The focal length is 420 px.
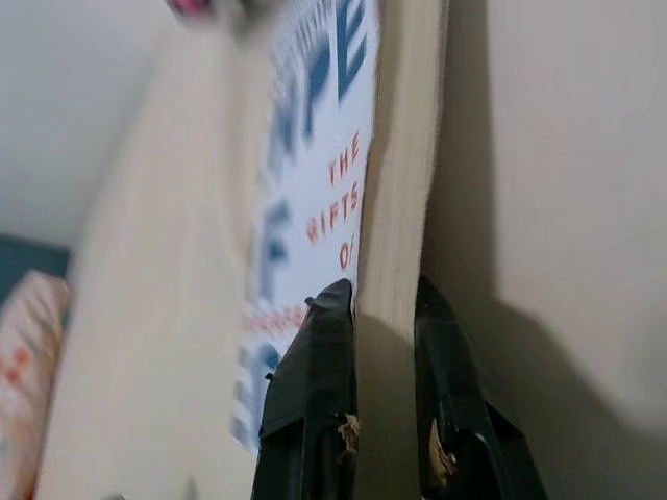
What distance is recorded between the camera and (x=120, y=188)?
719 millimetres

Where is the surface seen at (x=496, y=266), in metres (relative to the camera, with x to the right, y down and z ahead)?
(0.037, 0.005, 0.097)

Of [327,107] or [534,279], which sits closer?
[534,279]

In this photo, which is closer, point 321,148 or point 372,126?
point 372,126

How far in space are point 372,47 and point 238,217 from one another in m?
0.14

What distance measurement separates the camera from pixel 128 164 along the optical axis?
71.3cm

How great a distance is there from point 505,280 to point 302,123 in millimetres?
99

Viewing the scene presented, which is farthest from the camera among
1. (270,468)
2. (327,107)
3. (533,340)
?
(327,107)

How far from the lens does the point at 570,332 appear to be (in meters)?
0.08

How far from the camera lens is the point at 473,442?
6.1cm

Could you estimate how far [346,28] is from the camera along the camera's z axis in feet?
0.43

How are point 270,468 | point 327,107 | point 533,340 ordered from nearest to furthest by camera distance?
point 270,468, point 533,340, point 327,107

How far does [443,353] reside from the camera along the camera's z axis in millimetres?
72

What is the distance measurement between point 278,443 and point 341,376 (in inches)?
0.56

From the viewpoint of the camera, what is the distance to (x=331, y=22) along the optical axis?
0.487 feet

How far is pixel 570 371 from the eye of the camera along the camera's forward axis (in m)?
0.08

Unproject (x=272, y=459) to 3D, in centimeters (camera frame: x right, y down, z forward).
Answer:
(-1.0, 3.3, 6.4)

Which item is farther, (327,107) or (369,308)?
(327,107)

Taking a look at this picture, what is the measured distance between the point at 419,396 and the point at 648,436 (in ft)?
0.13

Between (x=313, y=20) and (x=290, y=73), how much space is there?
0.080 feet

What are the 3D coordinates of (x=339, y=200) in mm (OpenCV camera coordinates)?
(1, -12, 118)

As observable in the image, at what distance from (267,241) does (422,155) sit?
0.307 feet

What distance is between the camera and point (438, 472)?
0.07 meters
